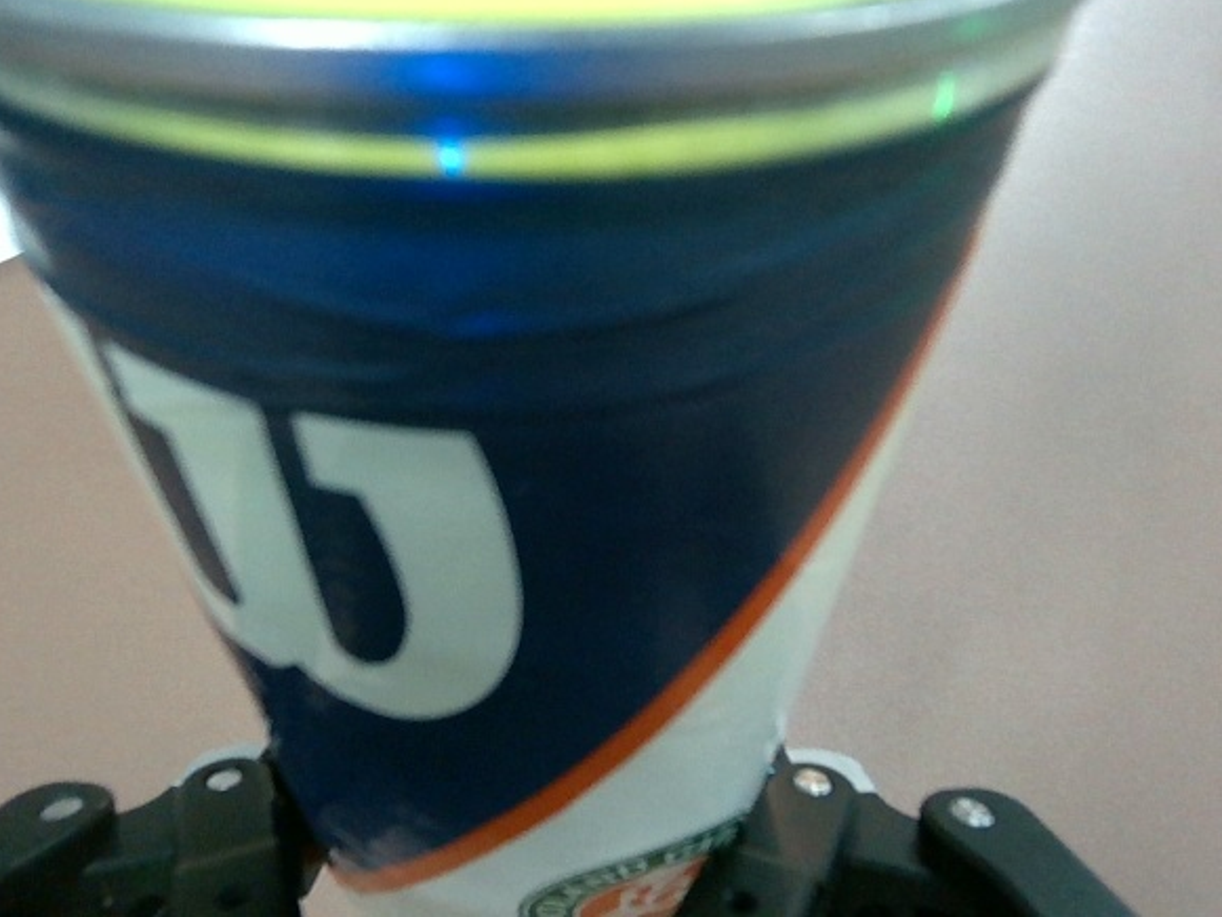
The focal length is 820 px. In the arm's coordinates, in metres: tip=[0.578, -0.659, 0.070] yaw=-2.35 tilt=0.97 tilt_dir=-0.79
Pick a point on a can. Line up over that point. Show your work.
Can: at (543, 537)
Spot straight below the gripper: (538, 729)
Offset right in the picture ≈ 0.007 m
Offset up in the picture ≈ -0.044 m, after correcting for the viewing angle (in raw pixels, the point is above the landing spot)
Picture right, in the arm's axes = (cos(yaw), sin(yaw)) = (cos(-2.35), sin(-2.35)) = (-0.703, -0.711)
Picture up, in the arm's axes = (-sin(yaw), cos(yaw)) = (0.711, -0.703)
Move = offset right × picture right + offset up × picture up = 0.007 × (-0.703, -0.711) + (-0.044) × (0.711, -0.703) = (-0.036, 0.026) m
Target = tip + move = (0.578, -0.659) + (-0.036, 0.026) = (0.542, -0.633) m
Length of the move = √((-0.036)² + 0.026²) = 0.044 m
Lined up before moving (within 0.02 m)? 0.044 ≥ 0.02, so no
